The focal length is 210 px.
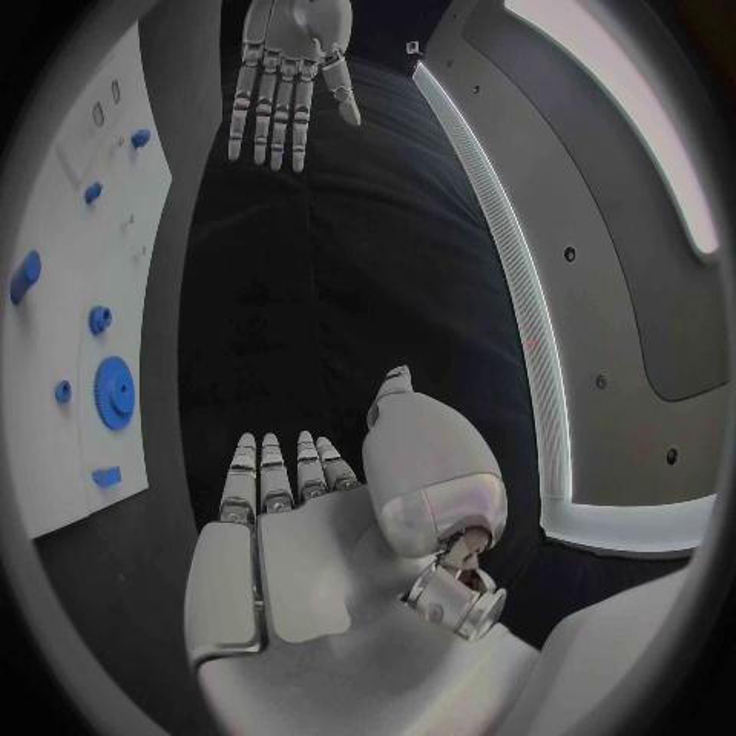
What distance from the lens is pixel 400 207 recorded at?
53.5 cm

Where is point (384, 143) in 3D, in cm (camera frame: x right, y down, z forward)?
(7.8, -66.2, 58.4)

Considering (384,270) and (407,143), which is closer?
(384,270)

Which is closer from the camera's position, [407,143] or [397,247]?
[397,247]

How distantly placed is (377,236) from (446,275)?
0.224 m

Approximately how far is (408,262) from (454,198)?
1.256ft

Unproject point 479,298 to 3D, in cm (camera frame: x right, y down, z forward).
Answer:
(39.2, -18.8, 61.6)

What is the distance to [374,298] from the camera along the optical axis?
0.507 metres

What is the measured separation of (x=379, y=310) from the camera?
503mm

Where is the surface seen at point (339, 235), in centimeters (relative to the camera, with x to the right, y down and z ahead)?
(-6.4, -29.1, 51.8)

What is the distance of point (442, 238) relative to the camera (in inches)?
22.35

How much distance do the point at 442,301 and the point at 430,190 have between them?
347mm

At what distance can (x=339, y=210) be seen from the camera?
1.680ft

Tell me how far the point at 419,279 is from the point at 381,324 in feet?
0.511

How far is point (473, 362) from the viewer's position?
1.856 ft

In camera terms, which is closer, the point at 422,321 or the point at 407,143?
the point at 422,321

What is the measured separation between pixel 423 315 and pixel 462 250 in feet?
0.901

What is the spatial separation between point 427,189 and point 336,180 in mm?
317

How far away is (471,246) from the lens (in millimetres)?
629

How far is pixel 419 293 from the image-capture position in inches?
20.78

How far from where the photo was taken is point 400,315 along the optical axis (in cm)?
51.3
